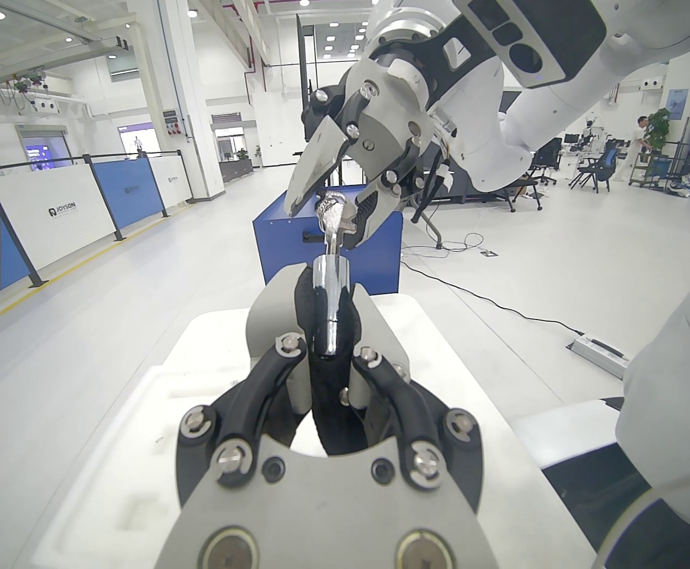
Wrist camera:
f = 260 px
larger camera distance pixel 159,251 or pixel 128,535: pixel 159,251
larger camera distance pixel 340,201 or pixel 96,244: pixel 96,244
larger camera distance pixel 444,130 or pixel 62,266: pixel 62,266
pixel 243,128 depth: 6.39 metres
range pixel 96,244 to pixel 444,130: 4.72 metres
